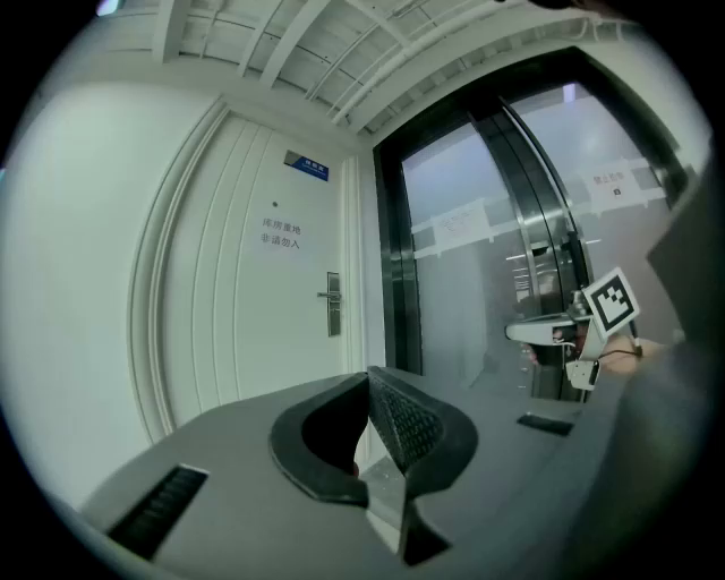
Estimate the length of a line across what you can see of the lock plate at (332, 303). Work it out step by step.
Actual size ≈ 33.5 cm
Edges: (329, 272), (329, 335)
Size in pixels = 335 - 272 = 63 px
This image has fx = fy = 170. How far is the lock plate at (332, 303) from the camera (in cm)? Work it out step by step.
Depth = focal length · actual size / size in pixels = 170 · 33.5 / 63 = 90.4 cm
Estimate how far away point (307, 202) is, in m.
0.87
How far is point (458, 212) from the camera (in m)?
0.92
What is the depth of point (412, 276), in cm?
112.2
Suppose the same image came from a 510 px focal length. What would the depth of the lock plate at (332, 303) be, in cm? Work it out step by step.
Depth = focal length · actual size / size in pixels = 510 · 33.5 / 63 = 271.2 cm
